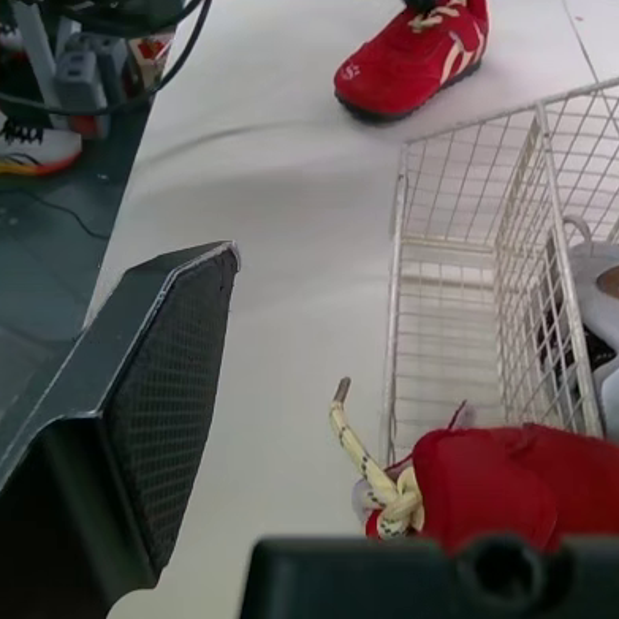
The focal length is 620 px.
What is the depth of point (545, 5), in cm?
63.9
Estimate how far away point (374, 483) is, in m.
0.168
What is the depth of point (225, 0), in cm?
57.2
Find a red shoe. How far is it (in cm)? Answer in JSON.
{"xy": [423, 53], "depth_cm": 48.6}
